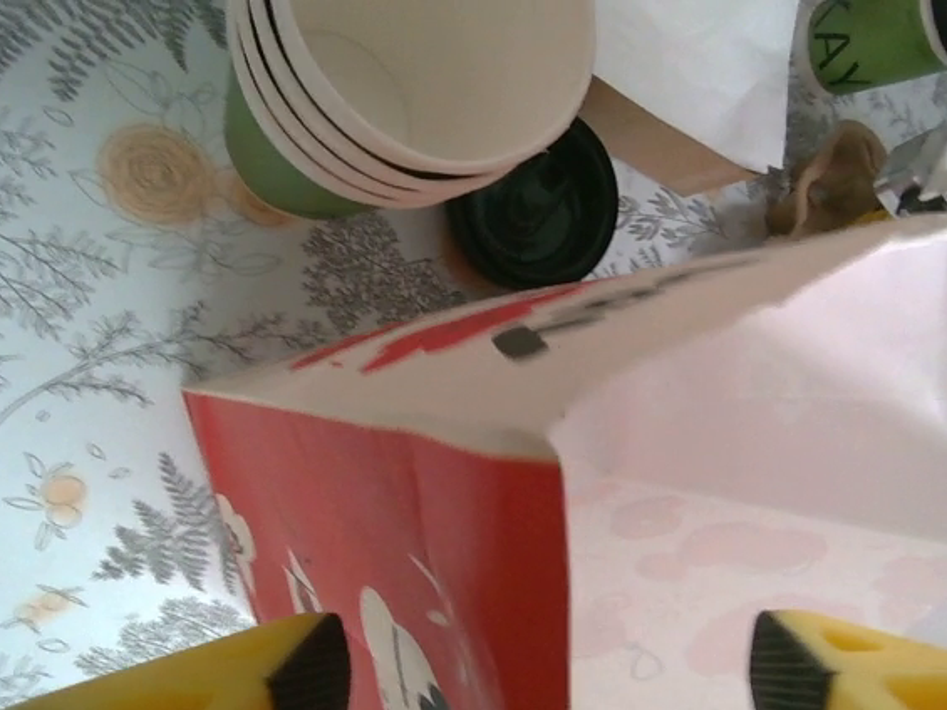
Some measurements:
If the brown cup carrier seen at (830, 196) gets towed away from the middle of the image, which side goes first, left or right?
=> Right
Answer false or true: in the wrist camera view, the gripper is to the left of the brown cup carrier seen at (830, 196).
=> True
